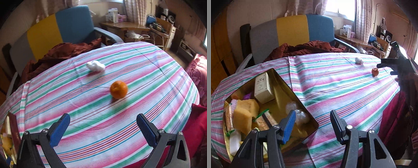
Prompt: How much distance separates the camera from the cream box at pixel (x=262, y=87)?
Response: 21.1 centimeters

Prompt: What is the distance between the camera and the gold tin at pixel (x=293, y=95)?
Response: 19.8 centimeters

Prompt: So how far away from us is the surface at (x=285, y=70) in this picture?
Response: 35.0 centimeters

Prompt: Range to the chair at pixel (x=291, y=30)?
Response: 71.4 centimeters

